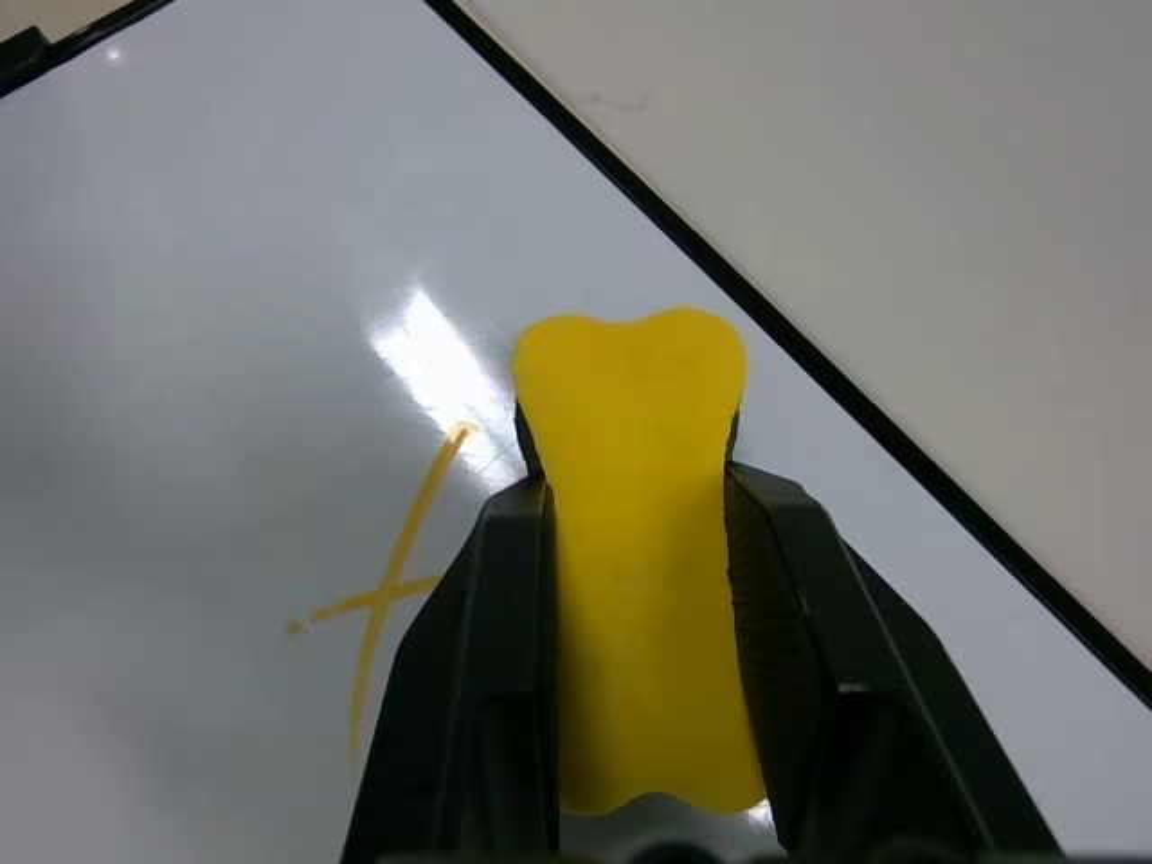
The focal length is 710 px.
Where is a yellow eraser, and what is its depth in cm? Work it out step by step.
Pixel: (630, 542)
Edges: (628, 321), (649, 791)
Span in pixels = sqrt((649 - 628)^2 + (791 - 321)^2) = 470 px
Real span: about 6.1 cm
Distance = focal length * real span / span in pixels = 710 * 6.1 / 470 = 9.2 cm
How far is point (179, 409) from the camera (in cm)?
12.3
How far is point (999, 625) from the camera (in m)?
0.102
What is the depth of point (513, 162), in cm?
13.4
